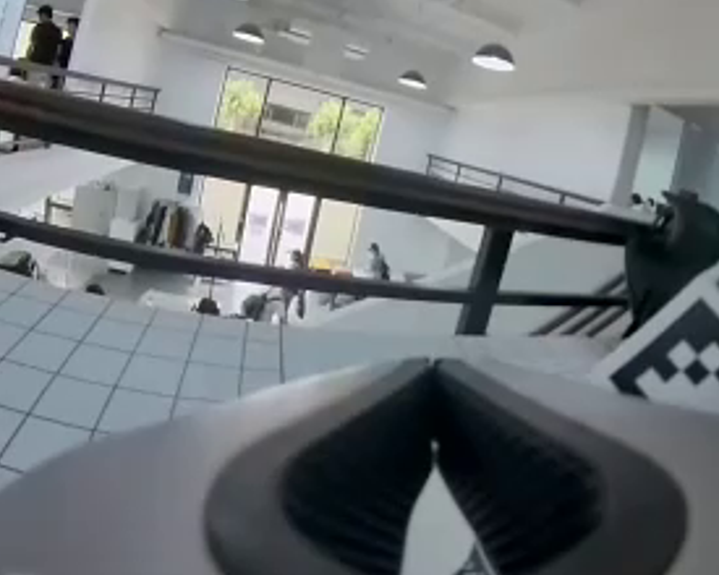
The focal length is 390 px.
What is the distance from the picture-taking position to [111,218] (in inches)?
255.35

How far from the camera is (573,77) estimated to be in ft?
13.10

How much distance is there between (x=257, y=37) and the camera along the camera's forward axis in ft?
16.68

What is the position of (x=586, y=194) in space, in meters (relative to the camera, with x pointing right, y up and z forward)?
(2.664, 0.975, 4.071)

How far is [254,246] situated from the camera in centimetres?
698.6

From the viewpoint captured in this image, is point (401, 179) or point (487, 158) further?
point (487, 158)

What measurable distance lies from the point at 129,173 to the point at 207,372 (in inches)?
295.46

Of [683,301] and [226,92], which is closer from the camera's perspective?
[683,301]

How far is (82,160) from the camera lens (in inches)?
178.35

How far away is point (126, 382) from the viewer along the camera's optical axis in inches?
16.88

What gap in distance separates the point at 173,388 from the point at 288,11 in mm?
6385

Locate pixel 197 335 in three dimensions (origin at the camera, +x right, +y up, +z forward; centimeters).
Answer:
(-22.0, -7.2, 55.0)

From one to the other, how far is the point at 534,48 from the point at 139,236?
7.44 meters

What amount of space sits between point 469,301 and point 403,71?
238.46 inches

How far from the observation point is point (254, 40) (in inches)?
202.90

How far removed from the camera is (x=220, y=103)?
5.56 metres

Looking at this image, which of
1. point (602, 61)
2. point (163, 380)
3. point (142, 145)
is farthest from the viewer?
point (602, 61)

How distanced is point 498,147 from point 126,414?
5778 mm

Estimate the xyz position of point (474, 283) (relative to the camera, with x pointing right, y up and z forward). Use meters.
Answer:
(0.241, 0.002, 0.826)

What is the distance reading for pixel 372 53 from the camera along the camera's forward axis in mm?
5525

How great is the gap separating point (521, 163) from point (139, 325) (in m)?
5.33

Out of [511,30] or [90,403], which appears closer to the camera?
[90,403]

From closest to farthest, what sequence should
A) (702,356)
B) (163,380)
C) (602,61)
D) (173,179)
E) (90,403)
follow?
(702,356) → (90,403) → (163,380) → (602,61) → (173,179)
